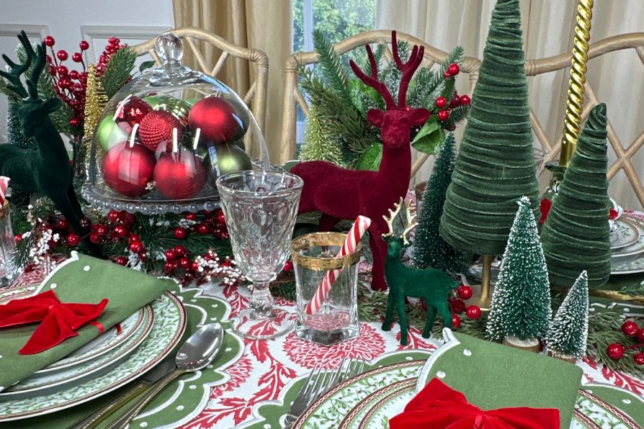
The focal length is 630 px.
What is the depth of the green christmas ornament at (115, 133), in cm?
93.8
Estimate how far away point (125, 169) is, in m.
0.904
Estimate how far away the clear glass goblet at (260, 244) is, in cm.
79.2
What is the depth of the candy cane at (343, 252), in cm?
73.0
